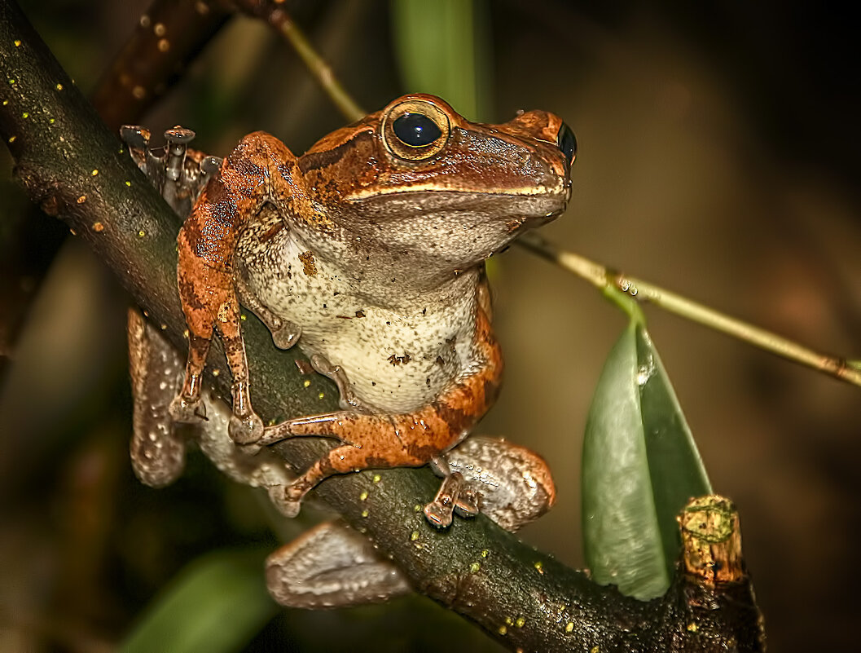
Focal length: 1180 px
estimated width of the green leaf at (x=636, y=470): 1.7 cm
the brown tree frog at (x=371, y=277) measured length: 6.7 cm
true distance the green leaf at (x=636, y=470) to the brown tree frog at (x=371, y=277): 4.7 cm
